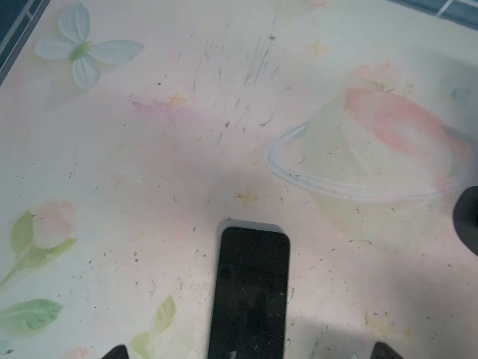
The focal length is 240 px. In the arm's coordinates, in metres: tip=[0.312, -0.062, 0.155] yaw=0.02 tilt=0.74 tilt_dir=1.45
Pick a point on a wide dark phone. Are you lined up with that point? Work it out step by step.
Wide dark phone: pixel (248, 319)
Where the gripper would land, going straight down: (225, 312)
Offset right in the image ≈ 0.022 m
Offset up in the image ≈ -0.006 m
Image right, in the arm's axes = (cos(yaw), sin(yaw)) = (cos(0.02), sin(0.02)) = (1.000, 0.020)
Image up, in the arm's axes = (-sin(yaw), cos(yaw)) = (-0.020, 1.000)
Move = offset right × image right + offset up × image up = 0.022 × (1.000, 0.020) + (-0.006) × (-0.020, 1.000) = (0.022, -0.006) m
Goal = tip + move = (0.312, -0.062) + (0.022, -0.006) = (0.334, -0.068) m
Length of the move = √(0.022² + (-0.006)²) = 0.023 m
Lined up (within 0.02 m)? 0.023 ≥ 0.02, so no
